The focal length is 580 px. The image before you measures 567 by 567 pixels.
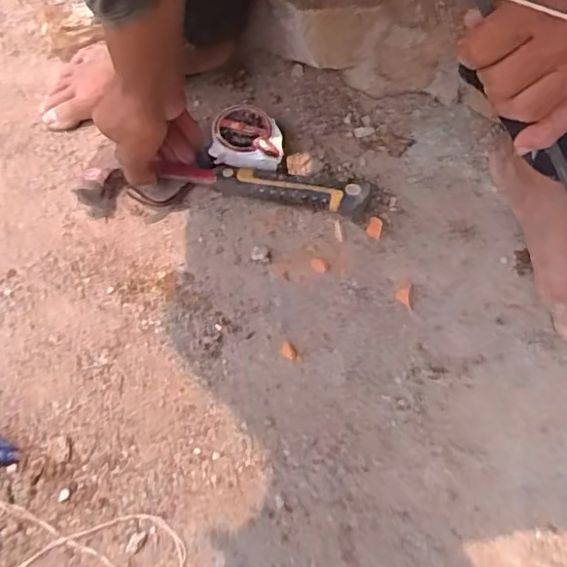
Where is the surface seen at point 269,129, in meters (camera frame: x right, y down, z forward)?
(-0.014, -0.159, 0.586)

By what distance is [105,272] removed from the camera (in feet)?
1.822

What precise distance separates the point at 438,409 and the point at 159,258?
0.927 feet

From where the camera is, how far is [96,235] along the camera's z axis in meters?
0.575

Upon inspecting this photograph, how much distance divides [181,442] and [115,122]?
0.886 feet

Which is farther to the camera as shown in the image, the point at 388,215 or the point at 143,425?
the point at 388,215

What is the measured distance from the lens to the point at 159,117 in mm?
499

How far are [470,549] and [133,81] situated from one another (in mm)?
442

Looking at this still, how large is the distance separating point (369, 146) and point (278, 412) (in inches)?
11.54

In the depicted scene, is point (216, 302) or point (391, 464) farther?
point (216, 302)

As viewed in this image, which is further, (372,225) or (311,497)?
(372,225)

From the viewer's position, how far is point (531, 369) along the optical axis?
52.1 cm

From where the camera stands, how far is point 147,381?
51.2 centimetres

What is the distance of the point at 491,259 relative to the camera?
56.7cm

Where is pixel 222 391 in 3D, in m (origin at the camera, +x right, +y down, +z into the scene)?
(-0.048, 0.084, 0.512)

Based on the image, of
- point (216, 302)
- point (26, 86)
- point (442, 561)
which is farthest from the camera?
point (26, 86)

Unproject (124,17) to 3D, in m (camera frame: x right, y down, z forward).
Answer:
(-0.110, -0.183, 0.387)

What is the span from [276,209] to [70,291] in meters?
0.200

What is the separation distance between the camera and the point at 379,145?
0.623 metres

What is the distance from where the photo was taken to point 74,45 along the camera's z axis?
0.669m

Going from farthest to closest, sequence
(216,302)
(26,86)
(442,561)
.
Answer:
1. (26,86)
2. (216,302)
3. (442,561)

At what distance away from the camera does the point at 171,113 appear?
514mm

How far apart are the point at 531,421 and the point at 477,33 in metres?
0.344
